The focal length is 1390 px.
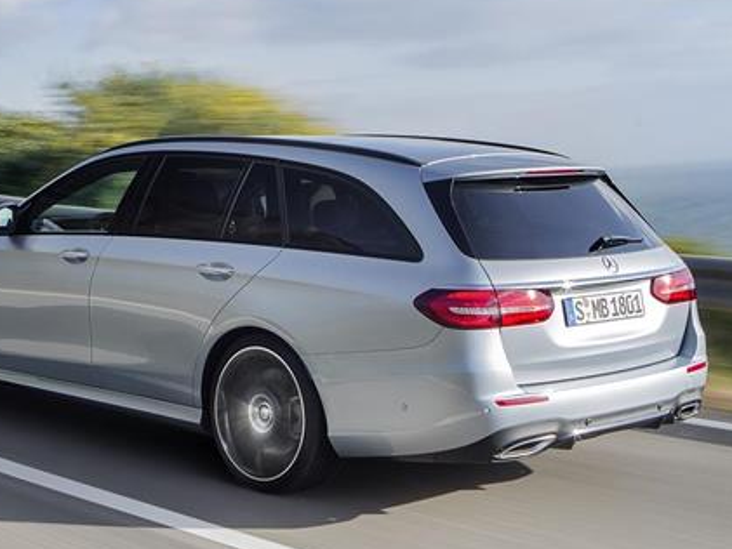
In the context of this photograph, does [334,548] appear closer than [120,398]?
Yes

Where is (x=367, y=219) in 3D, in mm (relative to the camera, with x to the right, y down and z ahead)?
(6, -223, 5674)

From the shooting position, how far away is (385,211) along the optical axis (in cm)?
563

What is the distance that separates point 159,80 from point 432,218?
9448 mm

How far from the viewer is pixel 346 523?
5.51 m

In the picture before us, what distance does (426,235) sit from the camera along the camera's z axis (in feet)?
18.0

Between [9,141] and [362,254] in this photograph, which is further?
[9,141]

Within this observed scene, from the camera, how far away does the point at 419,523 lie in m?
5.55

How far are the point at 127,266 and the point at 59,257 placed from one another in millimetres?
540

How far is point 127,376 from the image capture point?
6394 millimetres

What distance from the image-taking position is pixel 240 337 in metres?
5.93

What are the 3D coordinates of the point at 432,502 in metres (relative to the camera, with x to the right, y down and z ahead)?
(0.27, 0.94, 5.84)

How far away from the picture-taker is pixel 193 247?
20.3 ft

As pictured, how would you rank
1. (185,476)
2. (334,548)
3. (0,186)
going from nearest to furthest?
1. (334,548)
2. (185,476)
3. (0,186)

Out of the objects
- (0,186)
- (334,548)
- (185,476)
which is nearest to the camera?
(334,548)

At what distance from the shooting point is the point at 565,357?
5.54 metres

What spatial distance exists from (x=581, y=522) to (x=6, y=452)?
105 inches

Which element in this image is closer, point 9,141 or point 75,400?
point 75,400

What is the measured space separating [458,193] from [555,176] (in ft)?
1.78

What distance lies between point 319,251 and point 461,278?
2.30 ft

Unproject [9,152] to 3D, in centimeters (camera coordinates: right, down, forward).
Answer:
(-393, -135, 1504)

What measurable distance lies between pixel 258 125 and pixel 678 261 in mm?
7520

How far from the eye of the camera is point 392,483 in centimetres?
609
